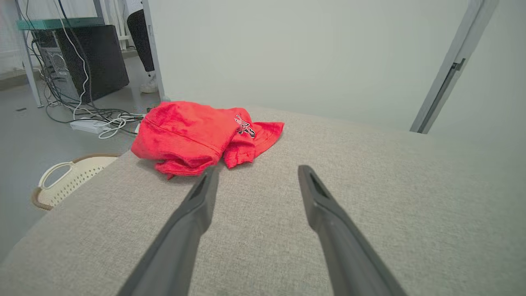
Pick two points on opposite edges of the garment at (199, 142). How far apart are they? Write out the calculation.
Actual span: about 17.6 cm
Opposite edges: (137, 135), (265, 150)
Span in the image = sqrt((265 - 137)^2 + (150 - 135)^2) = 129 px
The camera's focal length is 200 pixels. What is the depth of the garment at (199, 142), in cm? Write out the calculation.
Depth = focal length * actual span / span in the image = 200 * 17.6 / 129 = 27.3 cm
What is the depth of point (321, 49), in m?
0.63
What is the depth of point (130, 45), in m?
2.25
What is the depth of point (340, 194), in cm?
24.0
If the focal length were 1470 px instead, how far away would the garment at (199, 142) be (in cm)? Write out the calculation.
Depth = focal length * actual span / span in the image = 1470 * 17.6 / 129 = 200.6 cm
